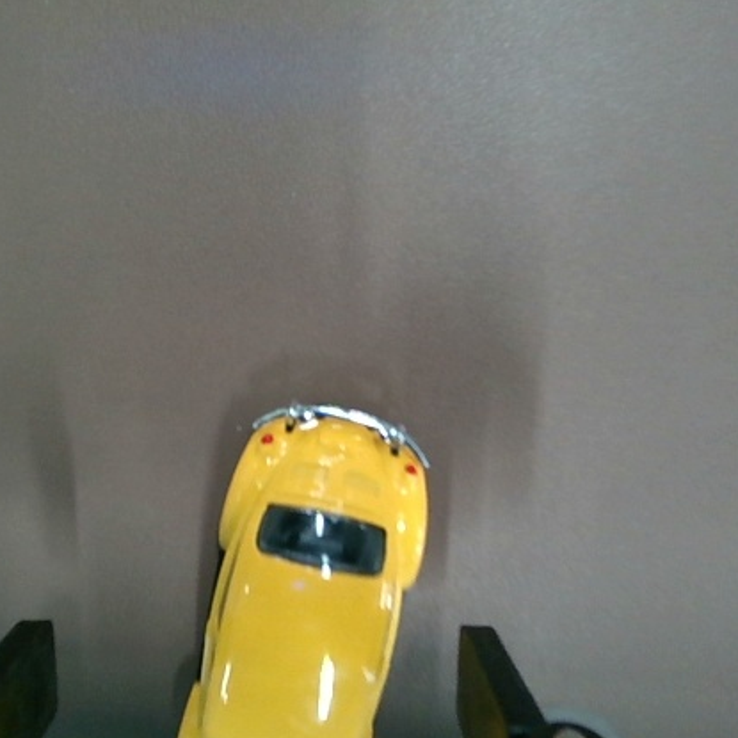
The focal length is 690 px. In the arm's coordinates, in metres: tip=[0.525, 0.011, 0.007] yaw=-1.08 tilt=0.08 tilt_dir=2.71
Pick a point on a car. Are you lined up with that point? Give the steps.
Car: at (310, 617)
Where the gripper would land: (262, 641)
Gap right in the picture ≈ 0.013 m
Gap up in the picture ≈ 0.019 m
Picture right, in the arm's axes = (cos(yaw), sin(yaw)) = (cos(-1.08), sin(-1.08)) = (0.471, -0.882)
Picture up, in the arm's axes = (-sin(yaw), cos(yaw)) = (0.882, 0.471)
Move = gap right × picture right + gap up × picture up = 0.013 × (0.471, -0.882) + 0.019 × (0.882, 0.471) = (0.023, -0.003) m
Goal = tip + move = (0.525, 0.011) + (0.023, -0.003) = (0.548, 0.008) m
Distance to move = √(0.023² + (-0.003)²) = 0.023 m
Lined up (within 0.02 m)? 0.023 ≥ 0.02, so no
